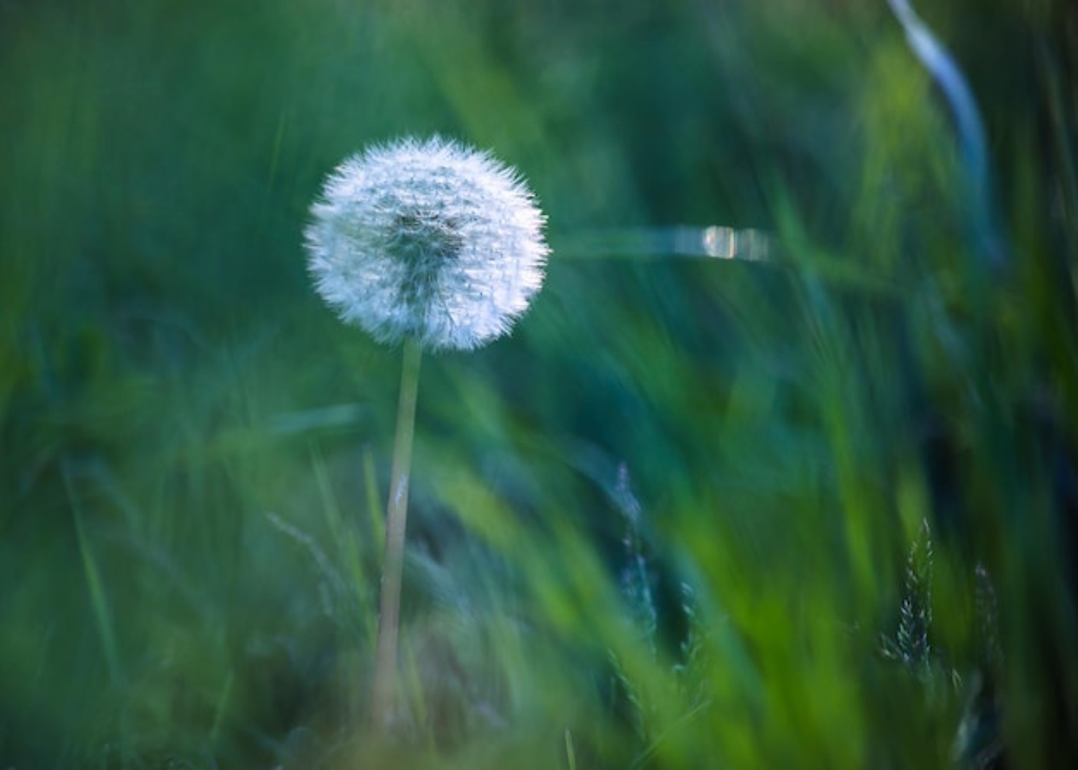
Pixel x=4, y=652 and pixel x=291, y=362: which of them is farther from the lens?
pixel x=291, y=362
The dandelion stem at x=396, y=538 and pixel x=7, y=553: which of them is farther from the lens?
pixel x=7, y=553
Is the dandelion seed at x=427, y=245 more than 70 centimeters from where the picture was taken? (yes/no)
No
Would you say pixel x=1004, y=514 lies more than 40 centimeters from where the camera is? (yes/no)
No
